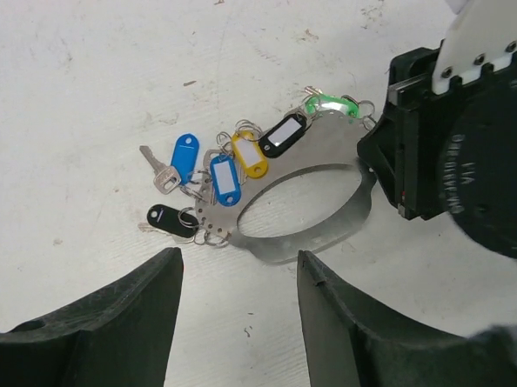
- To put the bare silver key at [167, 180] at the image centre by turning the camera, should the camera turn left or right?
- Left.
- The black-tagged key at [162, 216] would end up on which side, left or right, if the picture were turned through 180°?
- Right.
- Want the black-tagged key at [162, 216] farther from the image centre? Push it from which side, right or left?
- Right.
